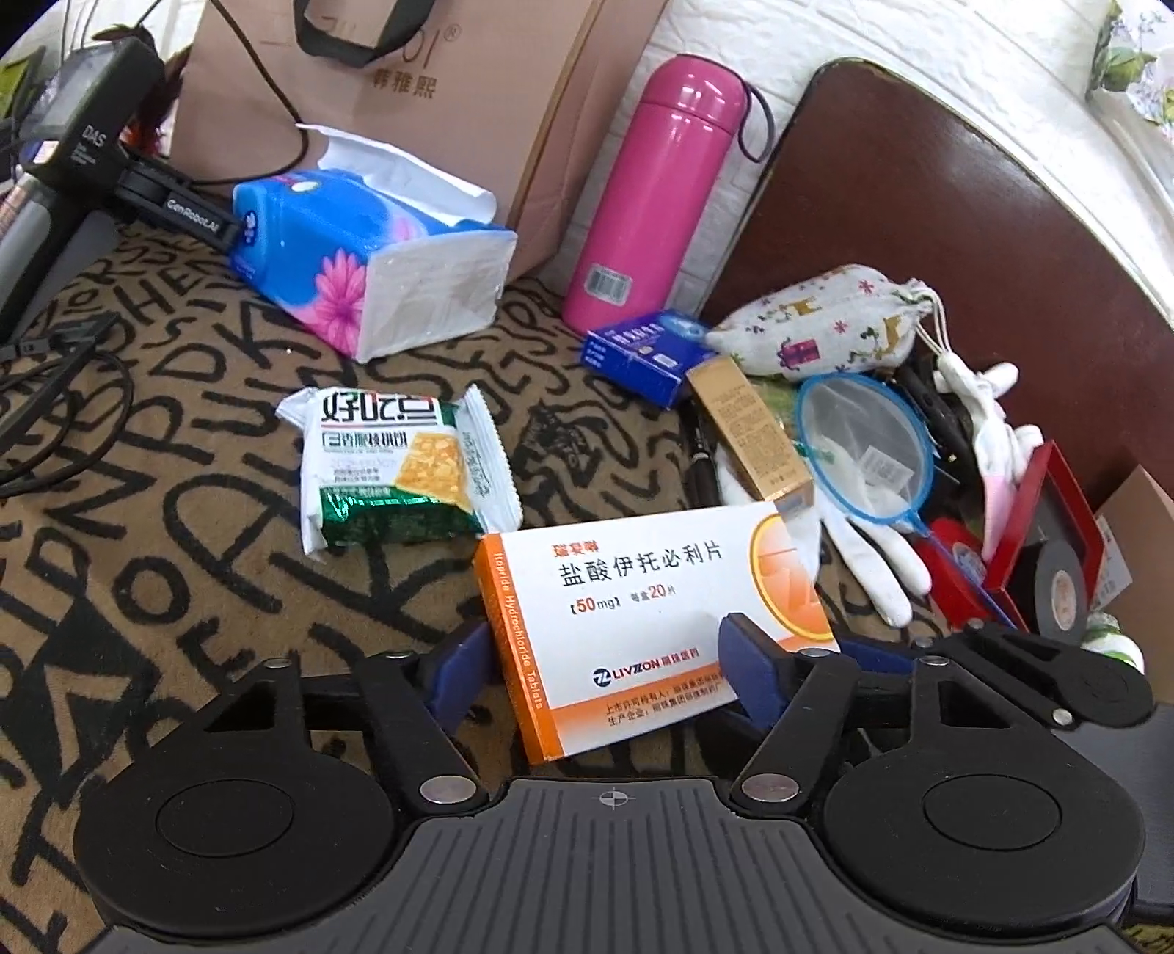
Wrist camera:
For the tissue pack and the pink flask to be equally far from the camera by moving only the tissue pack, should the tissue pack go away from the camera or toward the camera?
away from the camera
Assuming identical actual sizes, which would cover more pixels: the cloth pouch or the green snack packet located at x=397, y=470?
the green snack packet
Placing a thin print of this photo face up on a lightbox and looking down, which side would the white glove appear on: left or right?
right
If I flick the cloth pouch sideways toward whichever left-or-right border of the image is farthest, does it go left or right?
left
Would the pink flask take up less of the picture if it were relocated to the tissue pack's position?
no
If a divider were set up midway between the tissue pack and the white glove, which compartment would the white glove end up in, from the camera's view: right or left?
right
